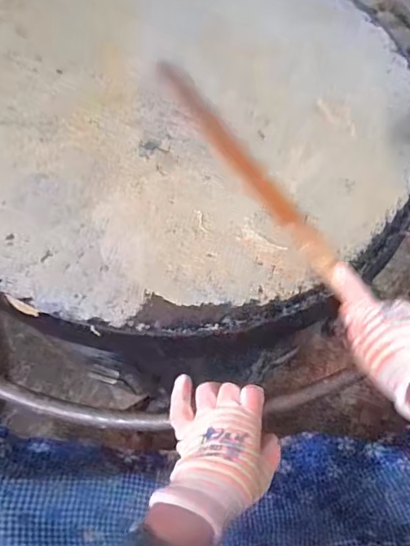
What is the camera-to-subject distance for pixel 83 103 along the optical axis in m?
0.605

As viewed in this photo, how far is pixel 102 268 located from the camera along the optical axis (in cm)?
50.9

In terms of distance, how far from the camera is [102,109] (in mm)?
603

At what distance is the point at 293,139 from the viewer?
1.956ft

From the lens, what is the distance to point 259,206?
543 millimetres

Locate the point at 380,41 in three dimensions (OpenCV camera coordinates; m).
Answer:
(0.243, -0.319, 0.677)

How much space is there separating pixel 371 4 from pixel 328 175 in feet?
1.124

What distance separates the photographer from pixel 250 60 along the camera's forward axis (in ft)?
2.115

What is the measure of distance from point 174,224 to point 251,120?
174 mm

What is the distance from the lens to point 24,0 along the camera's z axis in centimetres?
66.6

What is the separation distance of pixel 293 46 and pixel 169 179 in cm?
27.4

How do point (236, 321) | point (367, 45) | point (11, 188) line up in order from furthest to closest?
point (367, 45) > point (11, 188) > point (236, 321)

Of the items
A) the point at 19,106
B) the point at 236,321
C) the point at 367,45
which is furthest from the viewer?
the point at 367,45

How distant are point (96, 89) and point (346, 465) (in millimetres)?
598

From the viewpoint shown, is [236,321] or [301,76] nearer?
[236,321]

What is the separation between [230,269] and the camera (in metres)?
0.509

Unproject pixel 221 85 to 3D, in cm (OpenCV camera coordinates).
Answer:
(2.2, -23.2, 61.9)

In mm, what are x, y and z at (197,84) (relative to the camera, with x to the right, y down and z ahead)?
(-7, -231, 616)

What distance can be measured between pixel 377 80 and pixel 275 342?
0.388 m

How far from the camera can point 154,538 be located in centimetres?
37.4

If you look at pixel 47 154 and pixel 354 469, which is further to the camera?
pixel 354 469

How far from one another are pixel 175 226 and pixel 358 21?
17.01 inches

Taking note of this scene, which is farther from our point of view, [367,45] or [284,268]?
[367,45]
